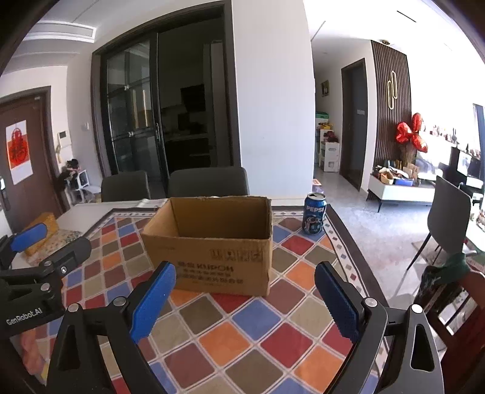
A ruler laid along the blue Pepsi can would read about 5 inches.
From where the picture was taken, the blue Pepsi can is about 19 inches away.
